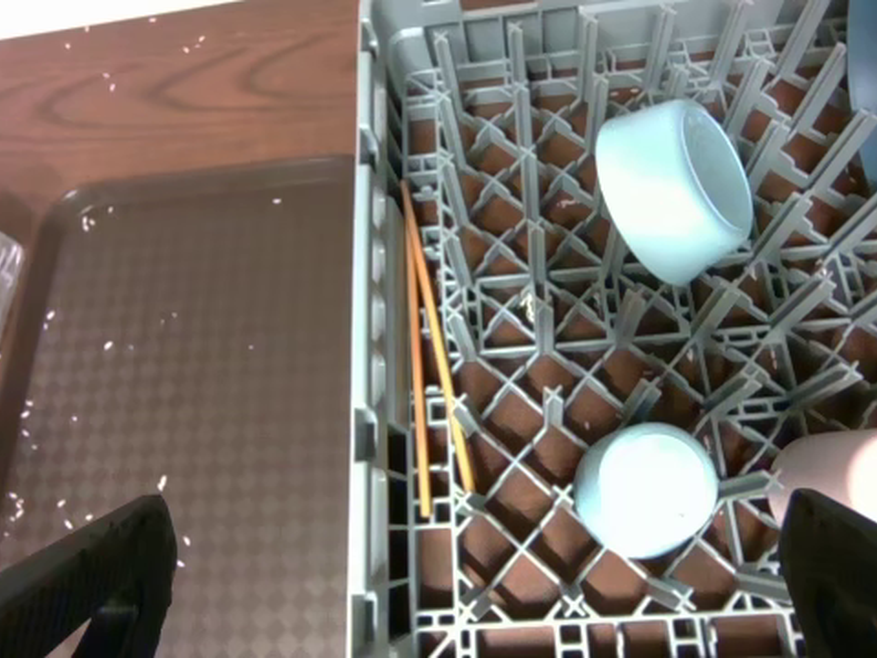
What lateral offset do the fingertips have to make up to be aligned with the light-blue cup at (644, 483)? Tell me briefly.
Around 80 millimeters to the right.
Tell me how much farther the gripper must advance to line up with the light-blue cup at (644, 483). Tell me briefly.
160 millimeters.
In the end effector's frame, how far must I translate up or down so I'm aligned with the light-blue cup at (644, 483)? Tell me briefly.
You'd move 119 millimeters down.
